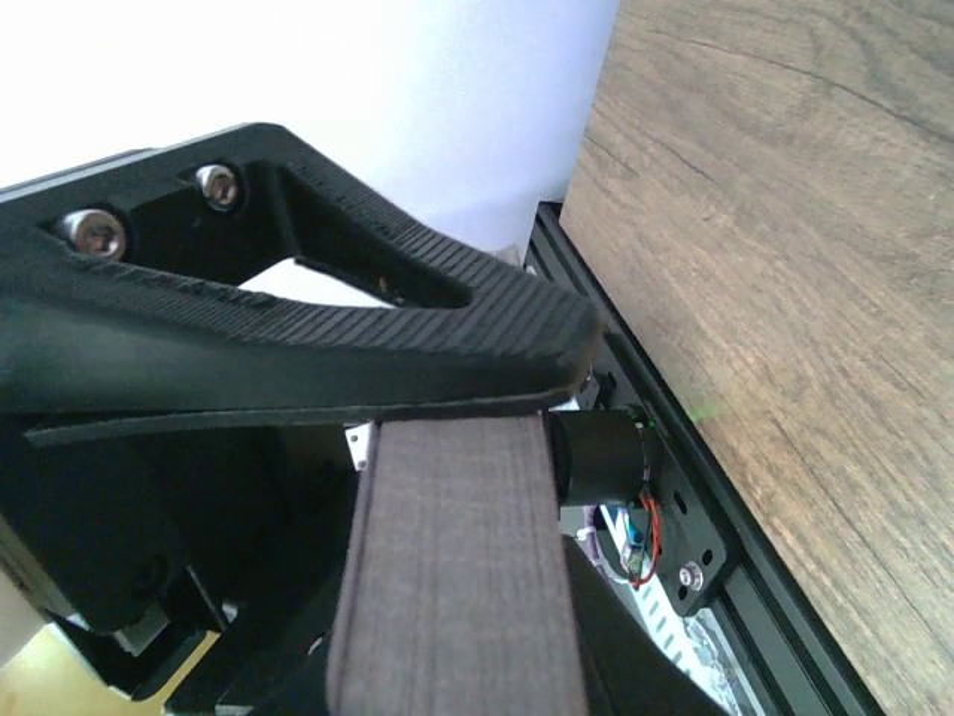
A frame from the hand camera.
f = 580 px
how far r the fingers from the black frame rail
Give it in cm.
25.0 cm

